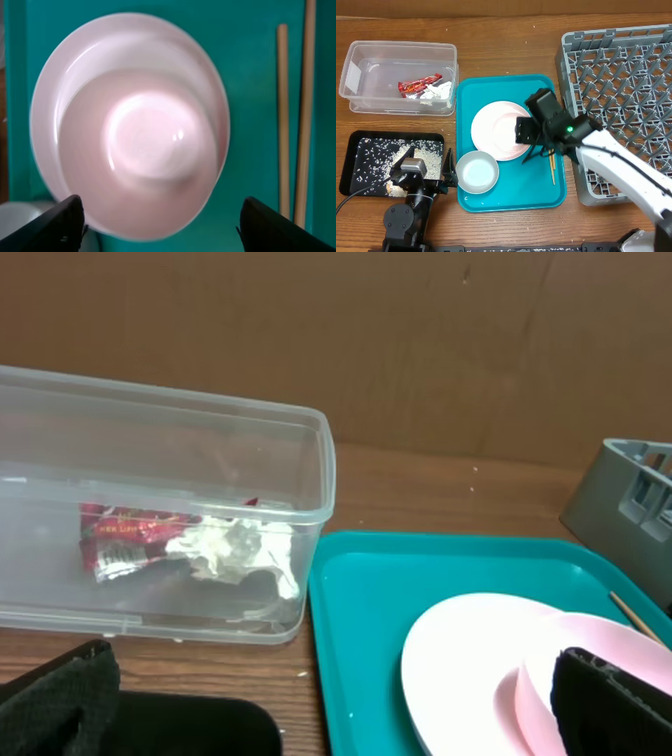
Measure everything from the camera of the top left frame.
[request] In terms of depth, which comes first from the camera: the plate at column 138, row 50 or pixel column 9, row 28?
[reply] The plate at column 138, row 50 is the nearer one.
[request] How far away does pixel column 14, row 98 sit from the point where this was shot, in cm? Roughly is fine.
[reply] Approximately 24 cm.
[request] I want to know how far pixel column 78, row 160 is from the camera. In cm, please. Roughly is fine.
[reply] Close to 20 cm.
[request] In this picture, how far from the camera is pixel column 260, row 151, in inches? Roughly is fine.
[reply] Approximately 7 in.
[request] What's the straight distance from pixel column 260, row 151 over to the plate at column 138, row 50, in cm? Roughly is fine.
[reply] Approximately 13 cm.
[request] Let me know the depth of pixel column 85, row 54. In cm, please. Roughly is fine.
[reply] It's about 20 cm away.
